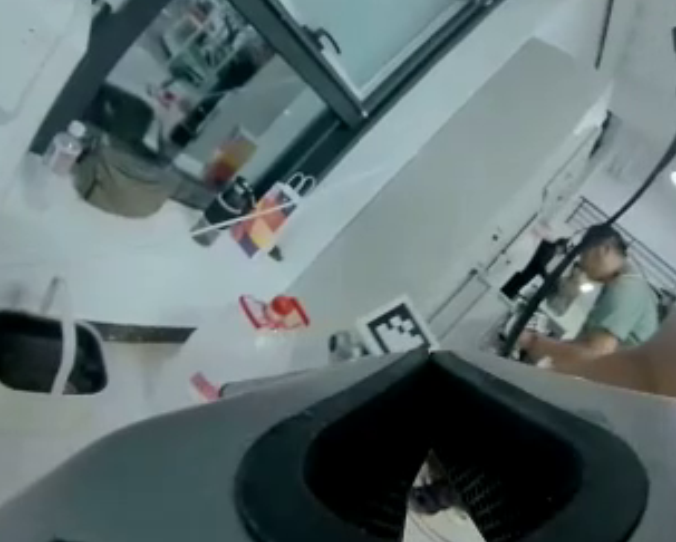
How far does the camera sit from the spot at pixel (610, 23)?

1.16 m.

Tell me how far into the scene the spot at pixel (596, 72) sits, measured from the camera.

0.83 m.

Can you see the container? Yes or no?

Yes.

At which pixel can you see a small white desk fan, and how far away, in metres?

Not visible.

